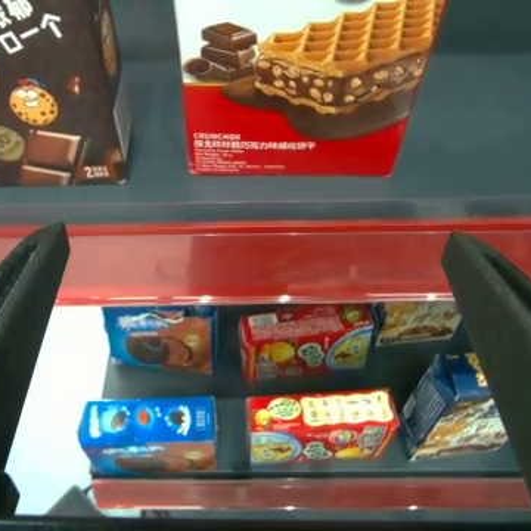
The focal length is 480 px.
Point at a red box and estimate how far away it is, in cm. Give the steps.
Location: (303, 339)
Opposite edges: (240, 347), (371, 334)
Apparent size = sqrt((371 - 240)^2 + (347 - 334)^2) = 132 px
Real size ≈ 14.3 cm
Depth = focal length * real size / apparent size = 480 * 14.3 / 132 = 52.0 cm
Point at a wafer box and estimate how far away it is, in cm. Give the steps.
Location: (303, 71)
Opposite edges: (183, 87), (418, 87)
Apparent size = 418 - 183 = 235 px
Real size ≈ 9.0 cm
Depth = focal length * real size / apparent size = 480 * 9.0 / 235 = 18.4 cm
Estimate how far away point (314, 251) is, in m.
0.208
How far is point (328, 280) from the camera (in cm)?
21.4
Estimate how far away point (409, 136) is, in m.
0.235
